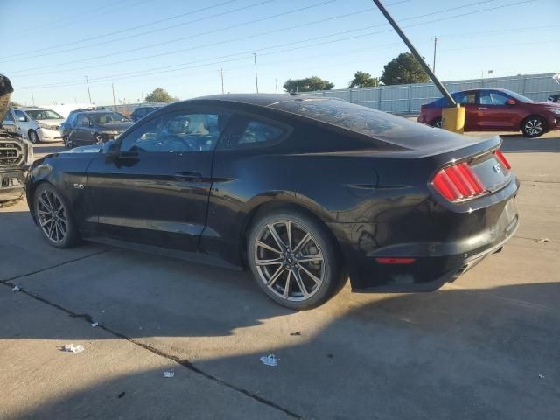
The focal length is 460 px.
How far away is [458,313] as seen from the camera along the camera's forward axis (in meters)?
3.16

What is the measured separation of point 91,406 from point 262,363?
3.07 ft

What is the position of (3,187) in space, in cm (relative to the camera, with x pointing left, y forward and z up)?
(422, 699, 34)

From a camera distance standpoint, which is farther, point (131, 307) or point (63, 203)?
point (63, 203)

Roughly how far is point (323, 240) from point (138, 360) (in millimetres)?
1365

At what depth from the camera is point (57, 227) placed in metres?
4.85

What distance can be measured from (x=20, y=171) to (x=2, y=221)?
115 centimetres

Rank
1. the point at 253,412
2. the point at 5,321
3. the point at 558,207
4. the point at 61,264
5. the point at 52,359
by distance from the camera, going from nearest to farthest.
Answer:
the point at 253,412
the point at 52,359
the point at 5,321
the point at 61,264
the point at 558,207

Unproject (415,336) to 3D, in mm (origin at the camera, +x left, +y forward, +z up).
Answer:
(-854, 2891, -799)

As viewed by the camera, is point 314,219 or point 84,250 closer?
point 314,219

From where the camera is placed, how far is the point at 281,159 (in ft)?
10.4

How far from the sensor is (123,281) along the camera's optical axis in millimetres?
3967

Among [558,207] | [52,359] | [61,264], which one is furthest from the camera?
[558,207]

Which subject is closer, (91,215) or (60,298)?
(60,298)

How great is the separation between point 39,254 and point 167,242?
1.85m

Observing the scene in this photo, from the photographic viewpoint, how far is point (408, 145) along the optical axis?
2.96 m

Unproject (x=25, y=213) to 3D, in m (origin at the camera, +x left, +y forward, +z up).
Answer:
(3.81, 6.86, -0.06)

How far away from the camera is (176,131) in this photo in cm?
393

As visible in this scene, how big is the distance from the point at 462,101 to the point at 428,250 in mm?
13136

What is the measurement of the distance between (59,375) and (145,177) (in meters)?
1.75

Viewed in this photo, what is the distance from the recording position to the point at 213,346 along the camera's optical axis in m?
2.89

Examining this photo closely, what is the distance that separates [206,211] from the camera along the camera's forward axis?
3.54 metres

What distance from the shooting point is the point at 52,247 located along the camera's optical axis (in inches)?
196
